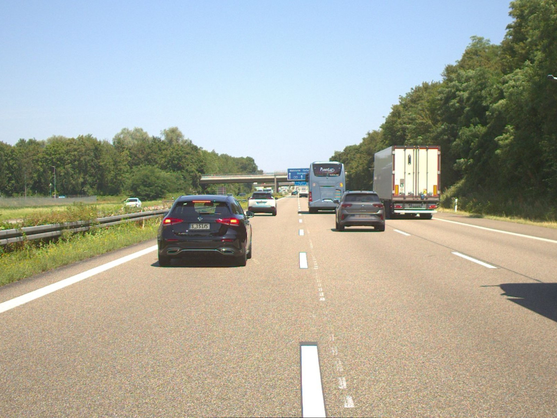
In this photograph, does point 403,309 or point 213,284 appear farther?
point 213,284

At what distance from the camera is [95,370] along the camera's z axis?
33.5ft

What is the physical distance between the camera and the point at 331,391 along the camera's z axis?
9.08 metres

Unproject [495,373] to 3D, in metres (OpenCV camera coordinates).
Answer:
(1.82, 1.38, 10.01)

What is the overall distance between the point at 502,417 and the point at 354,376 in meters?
2.01

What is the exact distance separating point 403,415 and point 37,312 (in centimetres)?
769

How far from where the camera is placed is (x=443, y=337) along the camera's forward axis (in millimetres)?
12454

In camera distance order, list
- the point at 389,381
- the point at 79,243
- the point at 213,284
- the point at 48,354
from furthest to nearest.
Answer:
the point at 79,243 → the point at 213,284 → the point at 48,354 → the point at 389,381

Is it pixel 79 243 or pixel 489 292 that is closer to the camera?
pixel 489 292

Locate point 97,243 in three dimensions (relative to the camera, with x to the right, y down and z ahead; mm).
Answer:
(-4381, 836, 28992)

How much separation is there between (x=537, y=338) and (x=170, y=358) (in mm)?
3971

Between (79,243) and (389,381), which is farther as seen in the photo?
(79,243)

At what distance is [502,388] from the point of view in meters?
9.20

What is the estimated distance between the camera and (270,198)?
73133 mm

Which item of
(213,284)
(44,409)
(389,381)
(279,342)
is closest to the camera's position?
(44,409)

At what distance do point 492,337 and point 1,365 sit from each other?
199 inches

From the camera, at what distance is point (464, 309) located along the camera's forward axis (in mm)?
15275

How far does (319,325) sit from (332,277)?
7.35m

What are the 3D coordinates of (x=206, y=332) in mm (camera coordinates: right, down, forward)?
(-771, 1311, 12729)

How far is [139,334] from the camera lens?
12.5m

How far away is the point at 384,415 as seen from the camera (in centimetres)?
816

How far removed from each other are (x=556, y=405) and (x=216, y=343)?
4.32 metres

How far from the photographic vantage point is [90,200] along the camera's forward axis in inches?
1445
